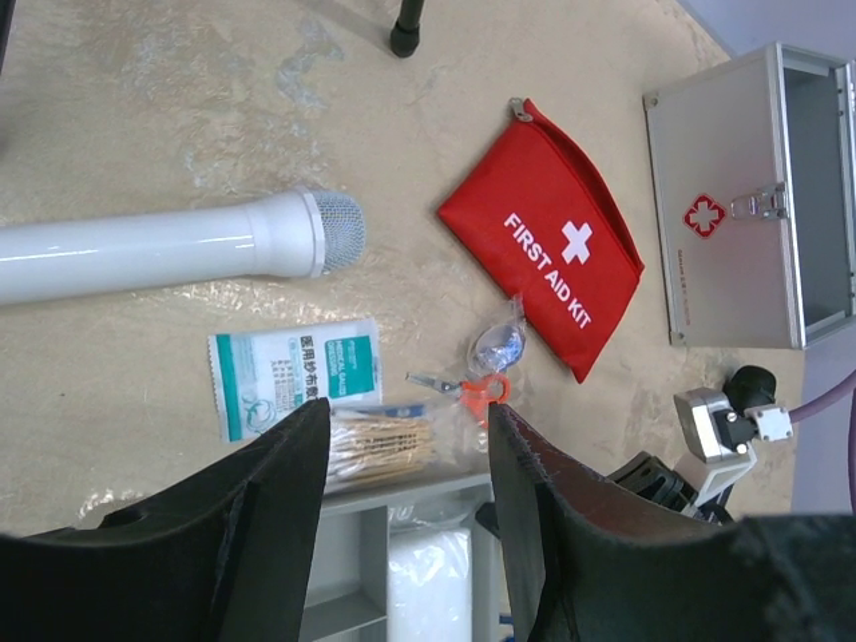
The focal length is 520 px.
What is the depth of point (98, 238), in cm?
22.3
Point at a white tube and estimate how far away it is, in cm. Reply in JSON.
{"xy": [174, 248], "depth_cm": 23.7}
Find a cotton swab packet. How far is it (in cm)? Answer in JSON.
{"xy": [381, 447], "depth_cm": 33.8}
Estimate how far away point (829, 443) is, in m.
0.70
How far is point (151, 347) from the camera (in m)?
0.26
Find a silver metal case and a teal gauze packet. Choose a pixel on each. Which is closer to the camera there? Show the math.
Silver metal case: pixel (748, 201), depth ~ 43.9 cm
Teal gauze packet: pixel (296, 373), depth ~ 30.3 cm
Compare the depths: 30.3 < 43.9
Closer to the camera: teal gauze packet
